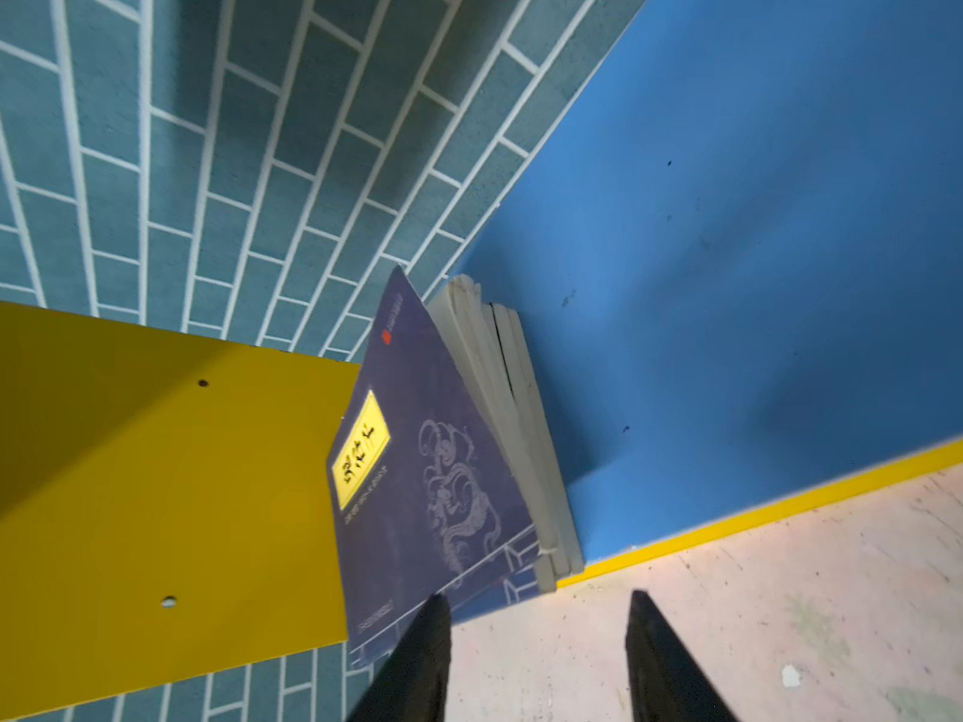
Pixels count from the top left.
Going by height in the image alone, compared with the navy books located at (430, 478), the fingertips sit lower.
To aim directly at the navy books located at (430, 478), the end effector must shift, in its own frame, down.
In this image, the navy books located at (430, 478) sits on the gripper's left.
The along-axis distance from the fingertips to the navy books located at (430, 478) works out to 3.6 inches.
